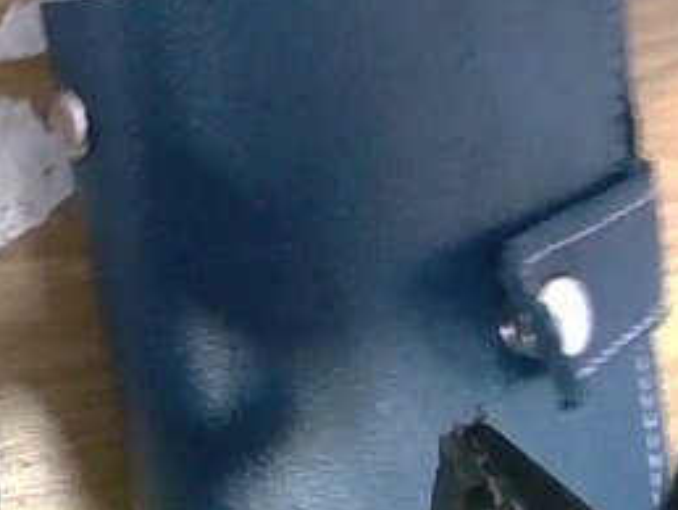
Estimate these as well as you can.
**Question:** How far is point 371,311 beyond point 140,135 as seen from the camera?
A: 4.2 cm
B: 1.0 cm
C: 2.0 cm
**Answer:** C

